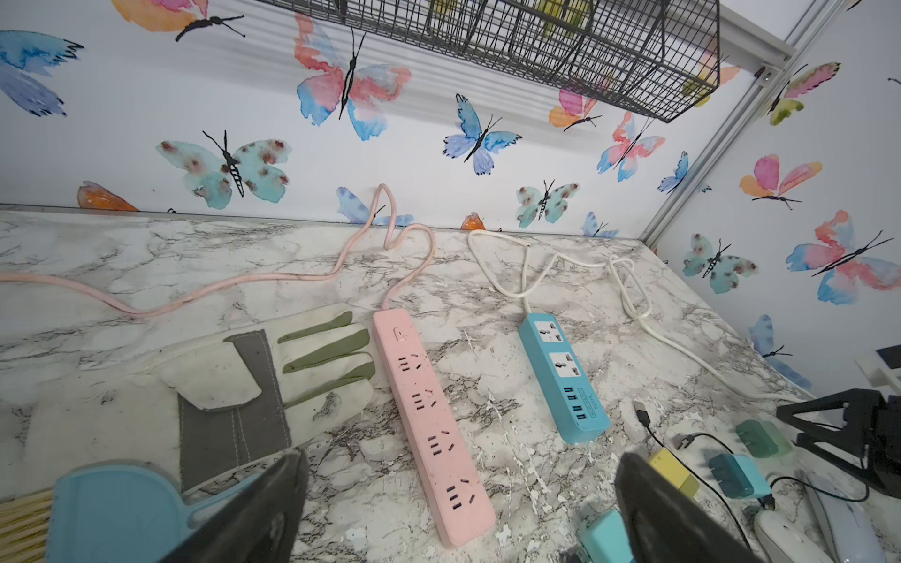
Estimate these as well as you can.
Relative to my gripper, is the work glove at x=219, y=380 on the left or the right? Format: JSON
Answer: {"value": "left"}
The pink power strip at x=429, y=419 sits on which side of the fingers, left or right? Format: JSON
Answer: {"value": "left"}
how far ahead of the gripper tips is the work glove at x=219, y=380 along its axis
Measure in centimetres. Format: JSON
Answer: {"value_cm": 15.8}
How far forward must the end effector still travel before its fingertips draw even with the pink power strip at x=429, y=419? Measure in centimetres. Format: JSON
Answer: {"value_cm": 15.1}
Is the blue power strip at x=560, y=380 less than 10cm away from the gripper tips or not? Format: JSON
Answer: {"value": false}
